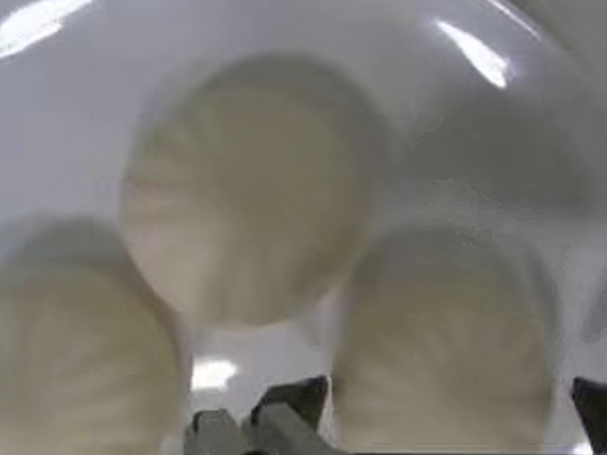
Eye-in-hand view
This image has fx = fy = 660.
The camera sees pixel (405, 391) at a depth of 22.5 centimetres.
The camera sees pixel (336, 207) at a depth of 22.1 centimetres.
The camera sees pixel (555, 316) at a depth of 23.6 centimetres.
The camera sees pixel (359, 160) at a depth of 23.1 centimetres.
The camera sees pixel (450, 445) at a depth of 22.1 centimetres.
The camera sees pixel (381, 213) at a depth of 24.0 centimetres.
